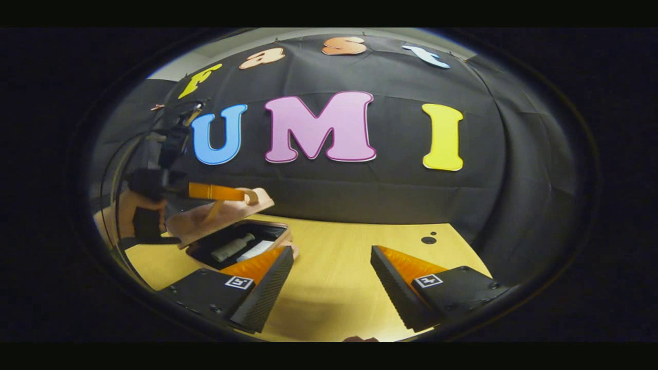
- If you measured from the camera, would the spot at pixel <336, 309> or the spot at pixel <235, 282> be closer?
- It's the spot at pixel <235, 282>.
- Please report the distance between the lens and the spot at pixel <449, 256>. No need to be exact.
- Looks like 373mm.
- Pick the nearer of the spot at pixel <375, 222> and the spot at pixel <262, 149>.
- Pretty sure it's the spot at pixel <262, 149>.
- What's the camera depth reading for the spot at pixel <417, 141>? No need to be exact.
- 422mm from the camera.
- Estimate depth: the spot at pixel <345, 134>. No need to be exact.
- Roughly 453mm from the viewpoint.
- Find the distance between the spot at pixel <336, 309> and the spot at pixel <449, 256>. No need to be exact.
- Around 436mm, point to point.
